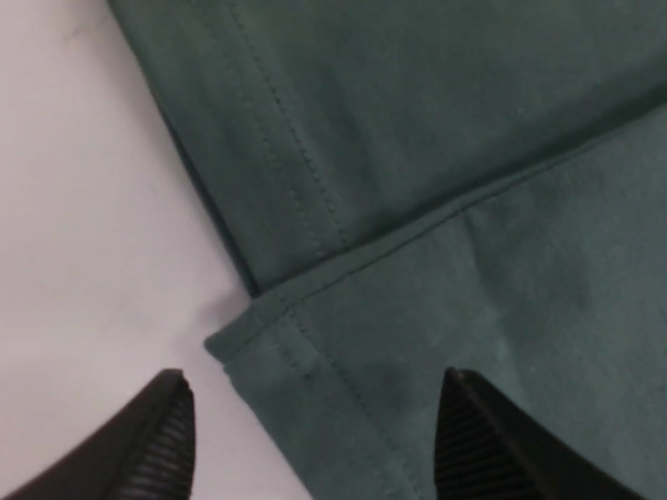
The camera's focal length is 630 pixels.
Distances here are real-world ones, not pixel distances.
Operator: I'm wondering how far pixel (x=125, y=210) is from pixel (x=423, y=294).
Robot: About 6.9 centimeters
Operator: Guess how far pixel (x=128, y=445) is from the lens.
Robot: About 8.5 centimeters
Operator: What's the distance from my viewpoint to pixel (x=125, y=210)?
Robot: About 13.9 centimeters
